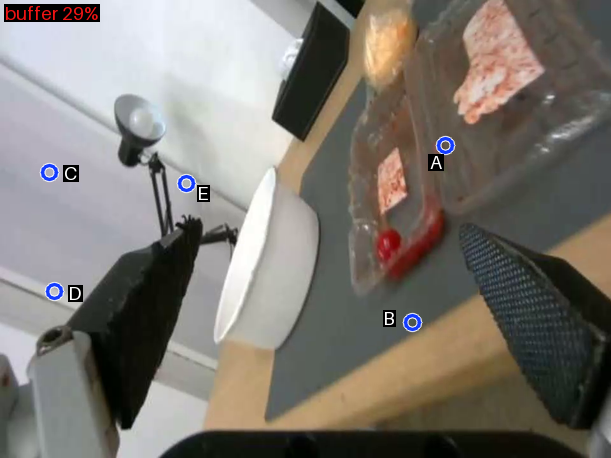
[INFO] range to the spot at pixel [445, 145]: 27.3 centimetres
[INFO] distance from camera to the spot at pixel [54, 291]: 104.2 centimetres
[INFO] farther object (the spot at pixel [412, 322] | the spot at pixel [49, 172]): the spot at pixel [49, 172]
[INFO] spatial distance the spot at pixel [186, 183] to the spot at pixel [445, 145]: 98.1 centimetres
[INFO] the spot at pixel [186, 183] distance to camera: 108.6 centimetres
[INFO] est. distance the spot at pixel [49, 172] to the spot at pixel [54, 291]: 36.0 centimetres
